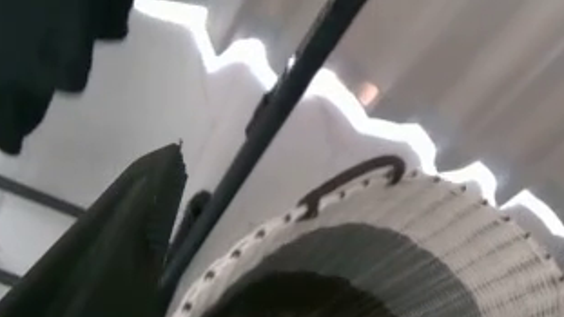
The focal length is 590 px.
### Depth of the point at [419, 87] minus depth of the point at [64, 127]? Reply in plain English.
Relative to the point at [64, 127], the point at [419, 87] is further back by 0.26 m.

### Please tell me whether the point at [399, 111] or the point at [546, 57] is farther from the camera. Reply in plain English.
Given the point at [399, 111] and the point at [546, 57], the farther one from the lens is the point at [399, 111].

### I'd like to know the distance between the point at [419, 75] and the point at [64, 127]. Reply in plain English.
The Euclidean distance from the point at [419, 75] to the point at [64, 127] measures 0.74 m.

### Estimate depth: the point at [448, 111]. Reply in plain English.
The camera's distance to the point at [448, 111] comes out to 1.36 m.

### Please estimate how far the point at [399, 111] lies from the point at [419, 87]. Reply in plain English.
The segment joining the point at [399, 111] and the point at [419, 87] has a length of 0.09 m.

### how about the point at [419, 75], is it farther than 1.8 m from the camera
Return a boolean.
false

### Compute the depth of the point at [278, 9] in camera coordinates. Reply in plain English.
The point at [278, 9] has a depth from the camera of 1.27 m.

